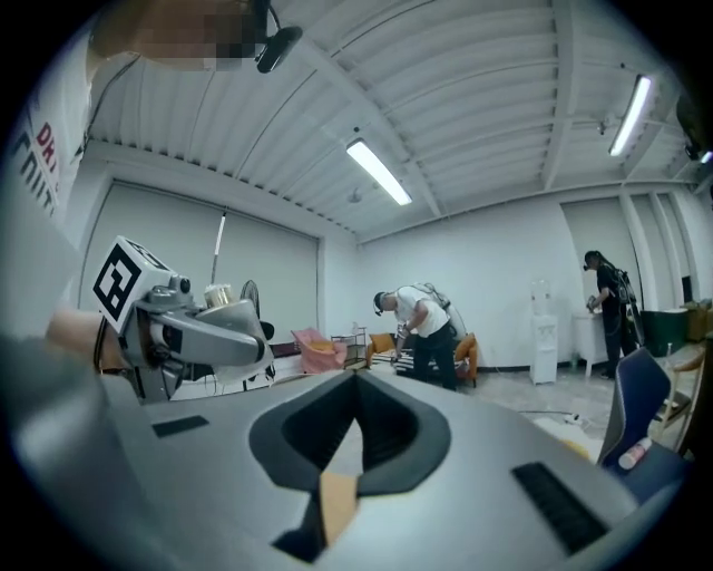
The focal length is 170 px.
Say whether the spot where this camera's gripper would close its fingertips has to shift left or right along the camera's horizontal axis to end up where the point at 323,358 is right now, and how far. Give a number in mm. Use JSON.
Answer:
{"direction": "left", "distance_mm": 459}

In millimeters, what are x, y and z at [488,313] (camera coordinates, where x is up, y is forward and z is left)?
(-464, 2277, -2069)

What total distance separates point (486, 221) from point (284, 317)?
3.797m

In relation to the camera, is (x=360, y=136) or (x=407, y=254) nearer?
(x=360, y=136)

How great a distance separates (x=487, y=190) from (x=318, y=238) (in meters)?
3.250

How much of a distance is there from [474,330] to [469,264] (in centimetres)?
110.1

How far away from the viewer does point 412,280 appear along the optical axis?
10.296ft

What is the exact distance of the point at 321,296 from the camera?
3072 mm

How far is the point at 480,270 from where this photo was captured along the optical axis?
242.7cm

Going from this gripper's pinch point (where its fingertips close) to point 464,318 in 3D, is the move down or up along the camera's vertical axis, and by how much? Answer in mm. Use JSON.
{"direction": "down", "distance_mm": 505}

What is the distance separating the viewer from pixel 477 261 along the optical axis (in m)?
2.471

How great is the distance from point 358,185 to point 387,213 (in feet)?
3.124

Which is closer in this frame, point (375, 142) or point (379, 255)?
point (375, 142)

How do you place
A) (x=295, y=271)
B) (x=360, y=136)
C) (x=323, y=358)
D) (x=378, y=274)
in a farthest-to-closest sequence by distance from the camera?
(x=378, y=274) > (x=295, y=271) > (x=323, y=358) > (x=360, y=136)

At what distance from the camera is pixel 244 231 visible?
2.195 m

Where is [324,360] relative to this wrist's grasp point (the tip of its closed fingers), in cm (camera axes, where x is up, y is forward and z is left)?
(-95.1, 198.1, 44.6)

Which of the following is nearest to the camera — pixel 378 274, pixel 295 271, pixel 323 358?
pixel 323 358

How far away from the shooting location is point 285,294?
2.647 m

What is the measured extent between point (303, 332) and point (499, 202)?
3.877 metres

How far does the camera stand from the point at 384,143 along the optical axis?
1582 mm

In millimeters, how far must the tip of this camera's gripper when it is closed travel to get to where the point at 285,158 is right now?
2437

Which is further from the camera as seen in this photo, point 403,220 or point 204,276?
point 403,220

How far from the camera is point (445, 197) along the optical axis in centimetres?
255.5

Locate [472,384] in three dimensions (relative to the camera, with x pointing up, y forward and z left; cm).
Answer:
(-136.8, 185.2, -156.8)

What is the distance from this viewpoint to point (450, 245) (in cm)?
277.2

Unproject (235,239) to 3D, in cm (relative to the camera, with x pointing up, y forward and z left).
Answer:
(66.8, 208.7, 180.2)

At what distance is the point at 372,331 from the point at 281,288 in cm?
202.6
